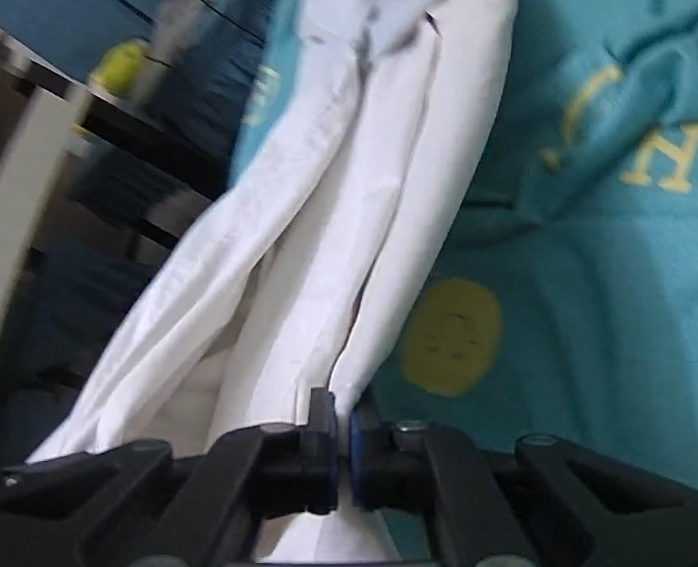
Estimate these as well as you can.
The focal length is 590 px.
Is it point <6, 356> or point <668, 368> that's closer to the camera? Point <668, 368>
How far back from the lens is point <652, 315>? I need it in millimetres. About 256 mm
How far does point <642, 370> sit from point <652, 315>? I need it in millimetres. About 27 mm
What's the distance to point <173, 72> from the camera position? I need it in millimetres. About 1172 mm
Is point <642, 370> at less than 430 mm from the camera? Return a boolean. True
